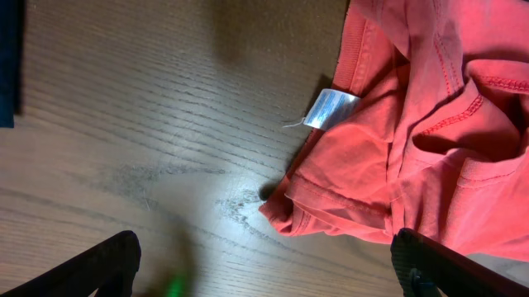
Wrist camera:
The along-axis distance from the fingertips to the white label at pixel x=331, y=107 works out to twelve centimetres.
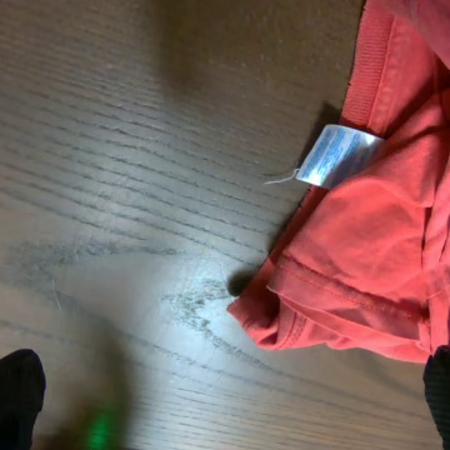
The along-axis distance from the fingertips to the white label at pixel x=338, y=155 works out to twelve centimetres.
